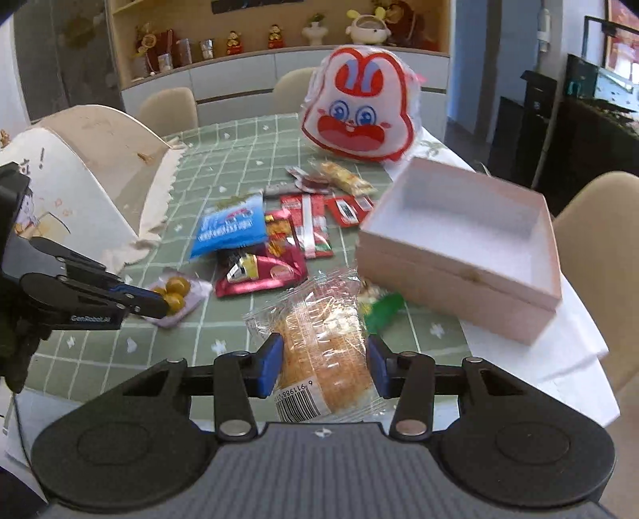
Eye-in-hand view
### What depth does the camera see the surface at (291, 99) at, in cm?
About 95.4 centimeters.

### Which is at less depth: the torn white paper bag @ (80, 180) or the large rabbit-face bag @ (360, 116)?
The closer one is the torn white paper bag.

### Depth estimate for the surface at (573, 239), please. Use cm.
The surface at (573, 239) sits about 49.7 centimeters away.

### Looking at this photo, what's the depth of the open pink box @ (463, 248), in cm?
I'd say 33.5 centimeters.

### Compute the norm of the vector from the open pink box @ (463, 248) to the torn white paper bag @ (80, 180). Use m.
They're about 0.517 meters apart.

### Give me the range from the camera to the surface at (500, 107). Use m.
It's 1.744 meters away.

